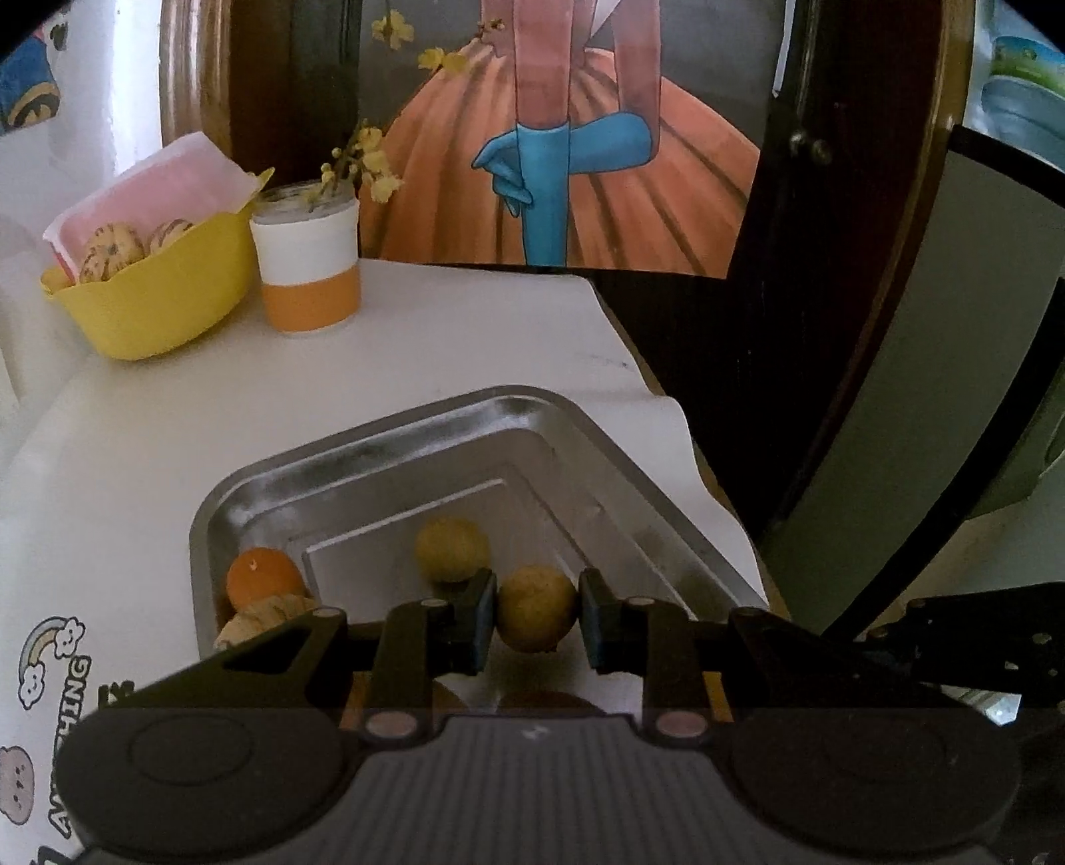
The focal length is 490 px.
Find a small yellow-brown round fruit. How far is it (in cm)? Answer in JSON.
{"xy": [538, 599], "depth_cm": 13.6}
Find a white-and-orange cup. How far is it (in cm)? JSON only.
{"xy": [308, 247], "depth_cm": 29.0}
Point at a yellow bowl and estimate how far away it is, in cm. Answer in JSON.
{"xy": [157, 305], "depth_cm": 25.4}
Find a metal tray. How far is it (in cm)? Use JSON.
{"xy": [516, 460], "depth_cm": 24.7}
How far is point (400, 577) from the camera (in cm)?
19.5
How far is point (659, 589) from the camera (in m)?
0.20
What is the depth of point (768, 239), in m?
0.71
